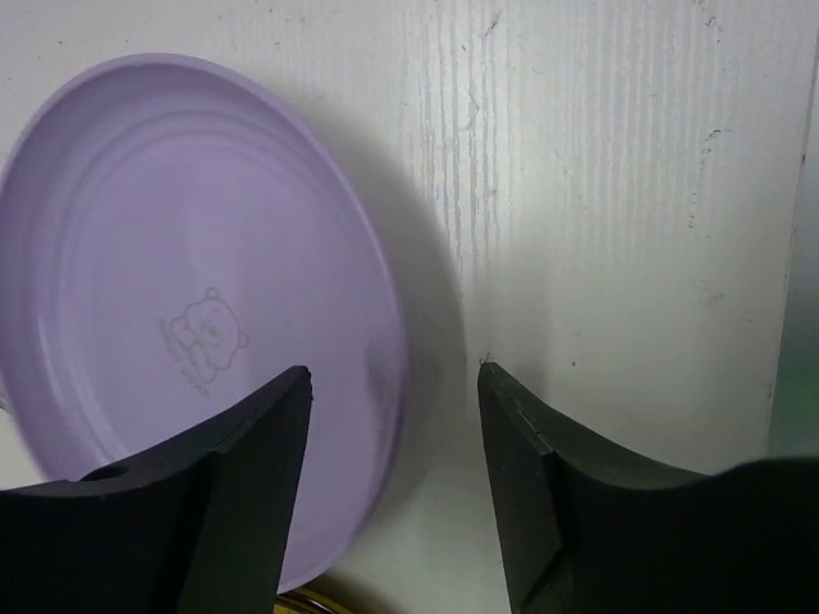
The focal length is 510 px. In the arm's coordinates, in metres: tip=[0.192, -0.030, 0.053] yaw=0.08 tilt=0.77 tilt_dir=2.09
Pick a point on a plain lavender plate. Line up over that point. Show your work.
Plain lavender plate: at (192, 252)
Spot straight below the gripper: (433, 347)
Offset right in the image ~ -0.105 m
Offset up in the image ~ 0.032 m
Image right, in the arm's axes = (cos(yaw), sin(yaw)) = (cos(0.08), sin(0.08)) = (0.997, 0.080)
Image up, in the arm's axes = (-sin(yaw), cos(yaw)) = (-0.080, 0.997)
Move = offset right * image right + offset up * image up = -0.105 * (0.997, 0.080) + 0.032 * (-0.080, 0.997) = (-0.107, 0.024) m
Goal = tip + move = (0.192, -0.030) + (-0.107, 0.024) = (0.085, -0.006) m
Length of the move = sqrt((-0.107)**2 + 0.024**2) = 0.110 m
Already lined up (within 0.02 m)? 0.110 >= 0.02, so no
